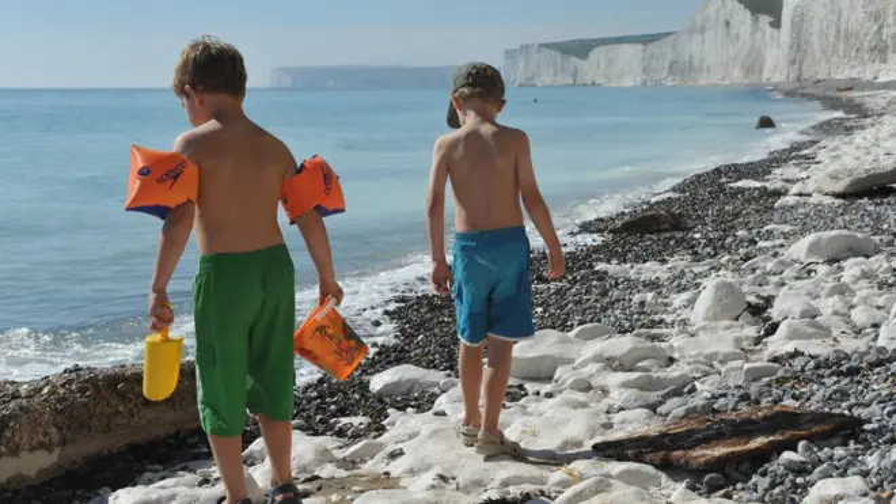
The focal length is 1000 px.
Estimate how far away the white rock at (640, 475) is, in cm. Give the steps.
Endpoints: (610, 470), (669, 485)
Physical span ≈ 23.9 cm
Span in pixels = sqrt((669 - 610)^2 + (485 - 470)^2) = 61 px
Depth = focal length * physical span / span in pixels = 1000 * 23.9 / 61 = 391.8 cm
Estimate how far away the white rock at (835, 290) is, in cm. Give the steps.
Endpoints: (820, 294), (853, 290)
Physical span ≈ 22.5 cm
Span in pixels = sqrt((853 - 820)^2 + (294 - 290)^2) = 33 px
Depth = focal length * physical span / span in pixels = 1000 * 22.5 / 33 = 681.8 cm
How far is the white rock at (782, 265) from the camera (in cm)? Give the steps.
Endpoints: (767, 272), (790, 260)
Physical span ≈ 21.8 cm
Span in pixels = sqrt((790 - 767)^2 + (272 - 260)^2) = 26 px
Depth = focal length * physical span / span in pixels = 1000 * 21.8 / 26 = 838.5 cm
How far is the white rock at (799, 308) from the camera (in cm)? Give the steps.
Endpoints: (771, 310), (818, 308)
Physical span ≈ 29.9 cm
Span in pixels = sqrt((818 - 771)^2 + (310 - 308)^2) = 47 px
Depth = focal length * physical span / span in pixels = 1000 * 29.9 / 47 = 636.2 cm
